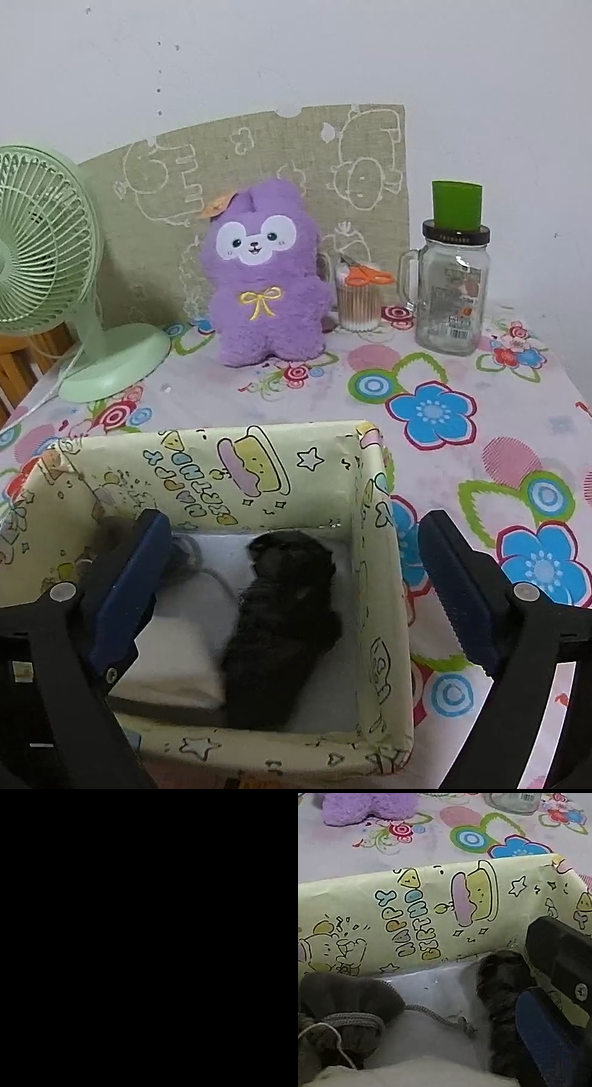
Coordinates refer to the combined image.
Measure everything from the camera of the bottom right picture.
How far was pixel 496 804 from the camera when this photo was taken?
431 mm

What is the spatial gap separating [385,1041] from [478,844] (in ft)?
0.830

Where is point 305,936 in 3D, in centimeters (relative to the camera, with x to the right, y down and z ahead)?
(-7.7, -0.1, 17.8)

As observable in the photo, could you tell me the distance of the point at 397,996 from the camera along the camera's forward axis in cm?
20.3

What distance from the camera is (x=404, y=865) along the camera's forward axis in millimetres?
334

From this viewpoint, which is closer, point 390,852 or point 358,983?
point 358,983

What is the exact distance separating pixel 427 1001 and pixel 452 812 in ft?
0.914

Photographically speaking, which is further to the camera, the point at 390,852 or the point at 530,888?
the point at 390,852

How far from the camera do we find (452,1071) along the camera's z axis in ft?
0.522

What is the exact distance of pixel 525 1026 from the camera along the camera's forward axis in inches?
4.23

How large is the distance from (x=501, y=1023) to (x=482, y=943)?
0.062m

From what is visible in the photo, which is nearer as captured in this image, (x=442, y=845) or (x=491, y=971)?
(x=491, y=971)

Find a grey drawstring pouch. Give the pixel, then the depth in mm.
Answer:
(347, 1016), 172 mm

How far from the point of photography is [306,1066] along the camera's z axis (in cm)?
16.4

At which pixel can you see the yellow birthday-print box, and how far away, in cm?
[430, 923], 20.4 cm

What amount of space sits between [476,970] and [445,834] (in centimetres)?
19.8

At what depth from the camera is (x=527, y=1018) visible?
0.106 m

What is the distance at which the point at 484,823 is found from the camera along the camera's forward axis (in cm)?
40.8

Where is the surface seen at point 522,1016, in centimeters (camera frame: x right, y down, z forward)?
(2.7, 2.6, 11.1)
